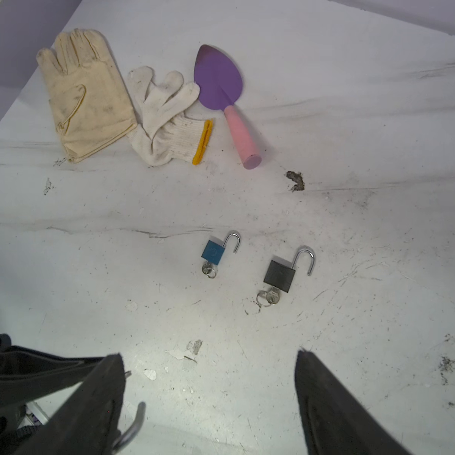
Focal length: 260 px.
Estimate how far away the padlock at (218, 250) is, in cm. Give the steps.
Real span ≈ 6.7 cm
Endpoints: (201, 270), (235, 231)
Span in pixels = sqrt((235 - 201)^2 + (270 - 231)^2) = 52 px
Distance = focal length * real span / span in pixels = 260 * 6.7 / 52 = 33.5 cm
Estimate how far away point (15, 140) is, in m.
0.46
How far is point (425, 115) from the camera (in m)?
0.34
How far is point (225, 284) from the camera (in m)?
0.34
